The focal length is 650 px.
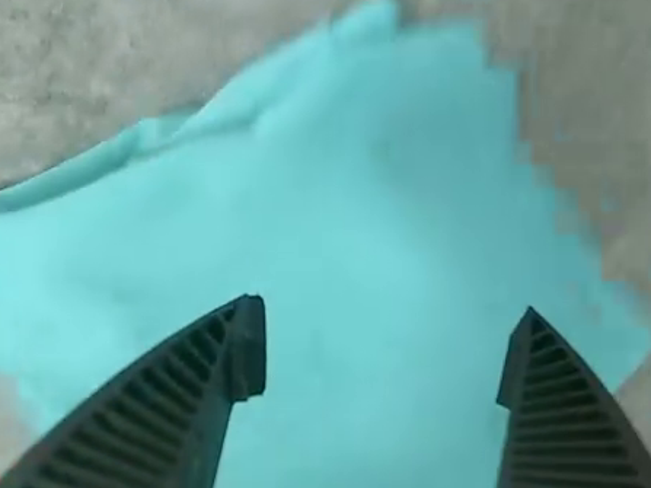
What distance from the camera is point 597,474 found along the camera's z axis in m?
0.087

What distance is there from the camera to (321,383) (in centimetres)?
22.0

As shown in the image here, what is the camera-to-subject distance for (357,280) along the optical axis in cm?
21.5

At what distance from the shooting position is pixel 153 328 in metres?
0.212

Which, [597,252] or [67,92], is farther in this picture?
[597,252]

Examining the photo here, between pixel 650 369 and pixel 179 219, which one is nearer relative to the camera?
pixel 179 219

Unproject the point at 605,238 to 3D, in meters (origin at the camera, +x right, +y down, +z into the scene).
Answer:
(0.093, -0.002, 0.220)

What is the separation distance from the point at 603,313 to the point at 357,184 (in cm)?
9.4

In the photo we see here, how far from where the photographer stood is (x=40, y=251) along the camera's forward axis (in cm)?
20.5

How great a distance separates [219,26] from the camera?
199 mm

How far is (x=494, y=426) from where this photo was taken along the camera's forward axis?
0.742ft

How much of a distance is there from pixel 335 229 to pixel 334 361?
0.044 meters

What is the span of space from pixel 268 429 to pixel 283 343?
0.097 feet

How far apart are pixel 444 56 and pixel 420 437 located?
0.126 meters

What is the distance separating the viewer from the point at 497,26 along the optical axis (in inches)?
8.14

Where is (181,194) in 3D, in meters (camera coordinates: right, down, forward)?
(-0.046, -0.016, 0.206)

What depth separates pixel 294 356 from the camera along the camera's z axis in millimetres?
217

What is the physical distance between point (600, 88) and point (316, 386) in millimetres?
134

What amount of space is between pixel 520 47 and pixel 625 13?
0.036 m

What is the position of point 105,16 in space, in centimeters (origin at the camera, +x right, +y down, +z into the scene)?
(-6.7, -6.9, 19.6)

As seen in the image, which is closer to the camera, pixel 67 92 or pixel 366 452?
pixel 67 92
